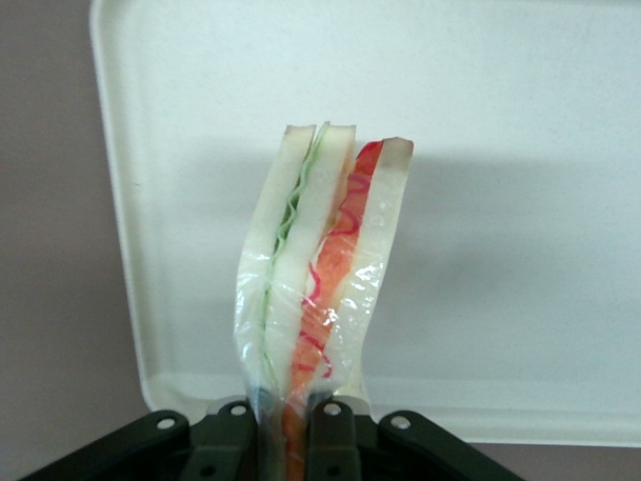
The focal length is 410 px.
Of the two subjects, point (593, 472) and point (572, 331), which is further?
point (593, 472)

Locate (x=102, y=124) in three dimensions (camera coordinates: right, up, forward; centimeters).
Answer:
(-11.4, 6.1, 21.7)

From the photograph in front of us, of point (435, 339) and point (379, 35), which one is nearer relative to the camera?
point (379, 35)

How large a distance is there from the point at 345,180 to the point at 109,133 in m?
0.151

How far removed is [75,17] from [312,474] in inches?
8.92

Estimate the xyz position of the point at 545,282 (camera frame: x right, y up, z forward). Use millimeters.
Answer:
(133, -25, 237)

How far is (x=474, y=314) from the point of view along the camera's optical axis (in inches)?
9.68

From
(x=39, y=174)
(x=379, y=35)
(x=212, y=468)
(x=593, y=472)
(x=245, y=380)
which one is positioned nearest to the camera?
(x=212, y=468)

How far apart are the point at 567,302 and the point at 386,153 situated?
18.0 centimetres

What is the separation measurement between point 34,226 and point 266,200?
18.1 centimetres

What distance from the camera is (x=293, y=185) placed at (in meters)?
0.131

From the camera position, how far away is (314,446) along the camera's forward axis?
0.094m

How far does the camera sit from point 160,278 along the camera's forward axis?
243 millimetres

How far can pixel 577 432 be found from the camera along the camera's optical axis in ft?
0.897

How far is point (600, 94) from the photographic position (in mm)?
203

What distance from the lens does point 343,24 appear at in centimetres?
19.6

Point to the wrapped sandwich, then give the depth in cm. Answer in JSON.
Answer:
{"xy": [319, 262], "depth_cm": 12.2}

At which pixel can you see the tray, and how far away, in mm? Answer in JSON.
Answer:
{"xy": [536, 199], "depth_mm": 221}

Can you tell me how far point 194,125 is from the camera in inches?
8.43
